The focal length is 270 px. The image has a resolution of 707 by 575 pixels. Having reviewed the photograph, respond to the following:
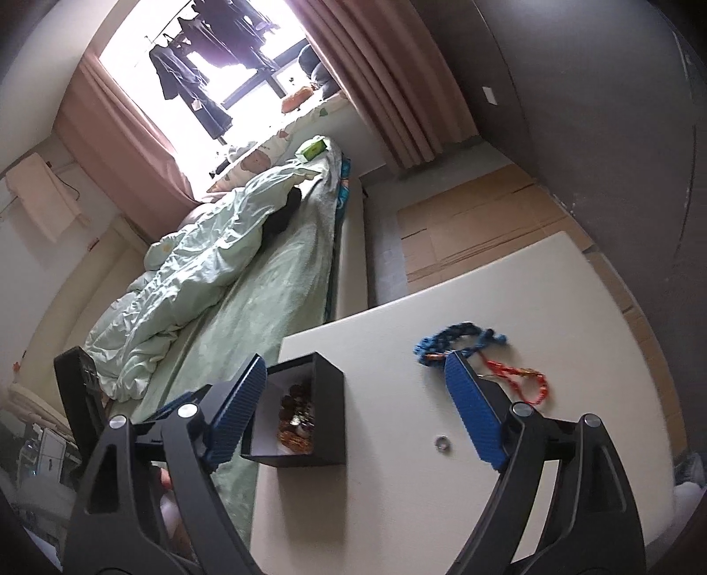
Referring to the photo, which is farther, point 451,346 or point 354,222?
point 354,222

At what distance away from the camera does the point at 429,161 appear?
5.153 feet

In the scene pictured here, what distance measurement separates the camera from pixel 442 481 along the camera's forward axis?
18.5 cm

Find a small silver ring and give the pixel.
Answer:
(442, 442)

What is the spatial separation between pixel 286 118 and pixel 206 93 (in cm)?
76.1

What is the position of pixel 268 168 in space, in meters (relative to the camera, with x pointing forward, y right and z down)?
(1.662, -0.580, -0.783)

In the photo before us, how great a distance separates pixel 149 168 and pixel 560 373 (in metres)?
2.299

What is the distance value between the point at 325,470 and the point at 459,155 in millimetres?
1682

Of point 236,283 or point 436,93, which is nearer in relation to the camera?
point 236,283

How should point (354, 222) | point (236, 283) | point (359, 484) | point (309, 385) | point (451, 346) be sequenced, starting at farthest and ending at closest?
point (354, 222) → point (236, 283) → point (309, 385) → point (451, 346) → point (359, 484)

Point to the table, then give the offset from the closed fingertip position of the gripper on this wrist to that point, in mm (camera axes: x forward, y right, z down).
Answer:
(530, 288), offset (127, 195, -32)

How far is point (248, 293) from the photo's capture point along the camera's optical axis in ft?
2.088

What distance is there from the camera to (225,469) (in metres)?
0.309

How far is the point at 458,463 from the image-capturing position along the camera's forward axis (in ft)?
0.622

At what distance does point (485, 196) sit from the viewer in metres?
1.089

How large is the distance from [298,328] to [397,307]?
0.769 ft

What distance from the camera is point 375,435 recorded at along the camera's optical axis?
0.824ft

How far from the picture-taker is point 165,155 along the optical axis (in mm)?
1424

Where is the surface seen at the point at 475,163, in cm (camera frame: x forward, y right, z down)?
(129.1, 66.8, -66.2)

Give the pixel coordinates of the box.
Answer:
(309, 412)
